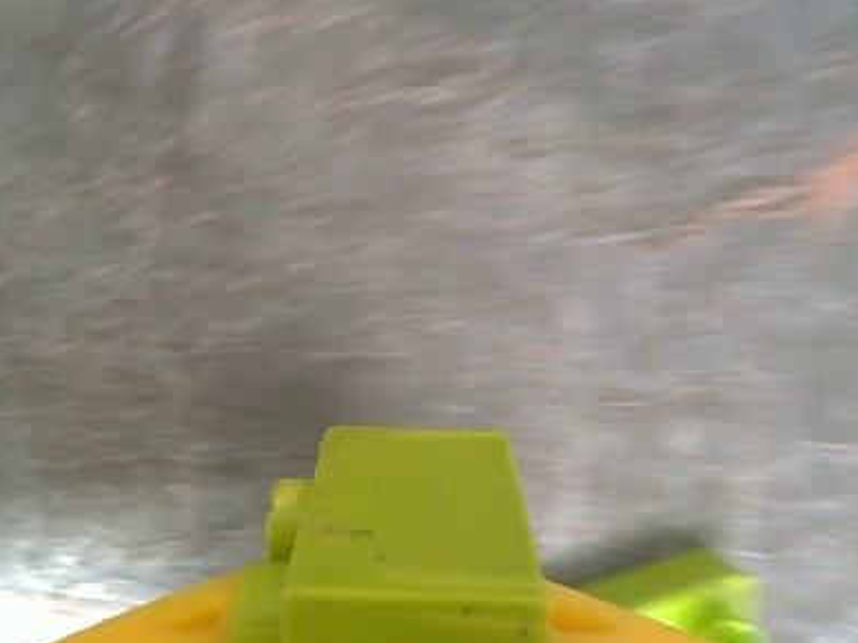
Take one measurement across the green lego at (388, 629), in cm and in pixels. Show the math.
Real span ≈ 2.4 cm
Edge pixels: (233, 629), (546, 629)
Apparent span = 546 - 233 = 313 px
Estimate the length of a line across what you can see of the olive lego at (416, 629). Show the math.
Real span ≈ 2.4 cm
Edge pixels: (236, 629), (546, 629)
Apparent span = 546 - 236 = 310 px
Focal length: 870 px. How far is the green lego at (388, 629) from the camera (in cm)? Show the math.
Depth = focal length · real span / apparent span = 870 · 2.4 / 313 = 6.7 cm
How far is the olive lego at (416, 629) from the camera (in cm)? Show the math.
Depth = focal length · real span / apparent span = 870 · 2.4 / 310 = 6.7 cm
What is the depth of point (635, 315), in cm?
12.9
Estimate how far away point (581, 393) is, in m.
0.13
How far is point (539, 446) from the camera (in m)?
0.13
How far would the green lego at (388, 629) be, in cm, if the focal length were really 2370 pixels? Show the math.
Depth = focal length · real span / apparent span = 2370 · 2.4 / 313 = 18.2 cm
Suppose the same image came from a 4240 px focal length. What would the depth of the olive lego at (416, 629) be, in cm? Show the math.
Depth = focal length · real span / apparent span = 4240 · 2.4 / 310 = 32.8 cm
